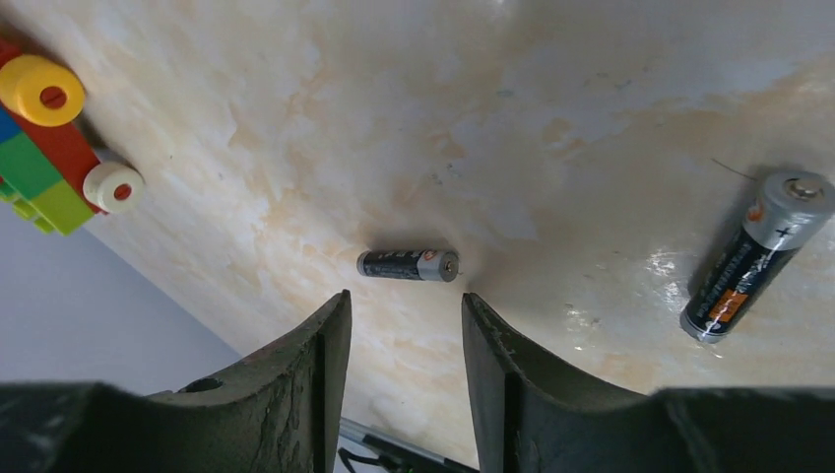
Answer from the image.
1. Teleop check — nudging the hand 0.1 meters forward, would it still be short of the colourful toy-brick train at (x=62, y=186)? Reply YES or NO.
NO
2. Does the battery at (x=416, y=265) lie closer than 0.007 meters to the tips of the claw? Reply YES or NO.
NO
3. Where does the colourful toy-brick train at (x=62, y=186) sit laterally compared with the fingertips?
left 0.181 meters
